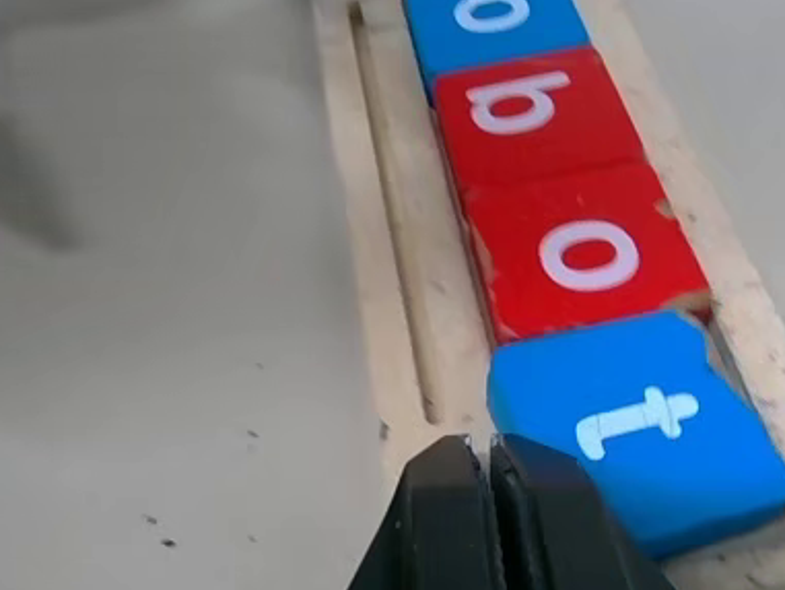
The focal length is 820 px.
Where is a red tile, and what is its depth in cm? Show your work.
Pixel: (538, 116)
Edges: (443, 140), (620, 101)
Apparent span = √((620 - 443)² + (140 - 101)²) = 181 px
Actual span ≈ 3.1 cm
Depth = focal length · actual span / apparent span = 820 · 3.1 / 181 = 14.0 cm
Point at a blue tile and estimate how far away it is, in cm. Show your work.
Pixel: (629, 399)
Edges: (569, 333), (707, 543)
Apparent span = √((707 - 569)² + (543 - 333)²) = 251 px
Actual span ≈ 3.2 cm
Depth = focal length · actual span / apparent span = 820 · 3.2 / 251 = 10.5 cm
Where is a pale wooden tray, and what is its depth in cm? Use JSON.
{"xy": [427, 349], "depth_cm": 12.3}
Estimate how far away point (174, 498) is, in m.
0.116
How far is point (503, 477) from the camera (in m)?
0.087
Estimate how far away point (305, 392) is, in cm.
12.2
